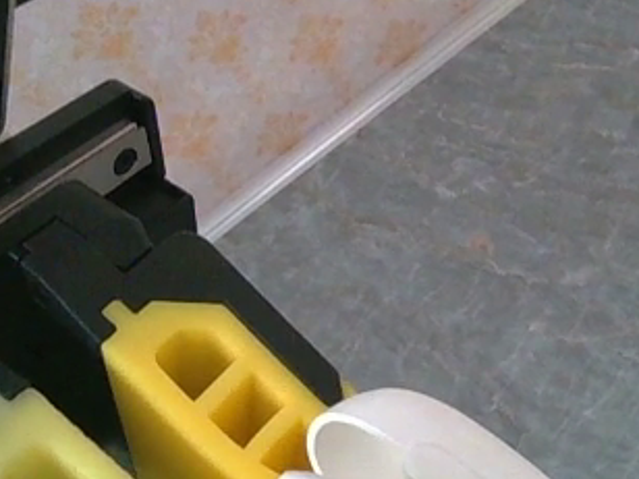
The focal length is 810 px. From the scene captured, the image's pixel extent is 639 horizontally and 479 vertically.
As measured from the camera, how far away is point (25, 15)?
0.600 m

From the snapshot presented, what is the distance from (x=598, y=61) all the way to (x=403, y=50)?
0.701ft

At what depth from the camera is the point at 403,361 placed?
546mm

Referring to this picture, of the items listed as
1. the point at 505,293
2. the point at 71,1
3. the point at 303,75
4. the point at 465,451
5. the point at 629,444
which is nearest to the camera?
the point at 465,451

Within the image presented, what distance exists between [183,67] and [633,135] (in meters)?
0.362

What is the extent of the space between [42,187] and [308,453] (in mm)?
67

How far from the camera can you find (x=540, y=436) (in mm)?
477

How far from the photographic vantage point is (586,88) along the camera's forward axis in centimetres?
61.4

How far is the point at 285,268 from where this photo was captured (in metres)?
0.637

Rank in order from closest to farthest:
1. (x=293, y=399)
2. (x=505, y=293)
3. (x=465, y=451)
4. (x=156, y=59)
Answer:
(x=465, y=451) → (x=293, y=399) → (x=505, y=293) → (x=156, y=59)

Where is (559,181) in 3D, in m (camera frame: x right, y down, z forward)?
(0.172, -0.042, 0.575)

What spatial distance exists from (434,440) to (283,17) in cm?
63.5

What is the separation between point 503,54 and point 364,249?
208mm

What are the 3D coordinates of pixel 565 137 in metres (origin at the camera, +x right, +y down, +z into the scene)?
(0.183, -0.075, 0.595)

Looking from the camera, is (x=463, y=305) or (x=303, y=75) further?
(x=303, y=75)

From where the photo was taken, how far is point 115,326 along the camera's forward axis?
0.126 metres

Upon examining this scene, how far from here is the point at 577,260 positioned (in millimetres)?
534

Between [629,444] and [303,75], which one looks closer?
[629,444]

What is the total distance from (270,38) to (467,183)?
225mm

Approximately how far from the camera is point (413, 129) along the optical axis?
2.182ft

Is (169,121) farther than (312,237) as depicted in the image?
Yes

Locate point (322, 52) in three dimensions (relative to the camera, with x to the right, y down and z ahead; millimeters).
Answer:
(4, -169, 742)

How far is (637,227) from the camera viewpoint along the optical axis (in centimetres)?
52.8
